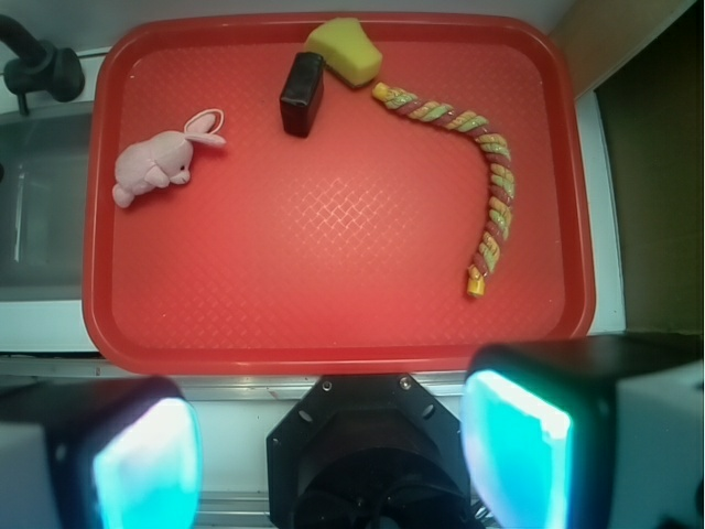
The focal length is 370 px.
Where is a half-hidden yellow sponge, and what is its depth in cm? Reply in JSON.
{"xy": [345, 50], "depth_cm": 27.7}
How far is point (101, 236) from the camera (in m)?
0.281
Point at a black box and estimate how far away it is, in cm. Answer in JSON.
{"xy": [303, 95], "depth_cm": 25.9}
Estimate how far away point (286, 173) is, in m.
0.296
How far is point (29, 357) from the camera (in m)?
0.282
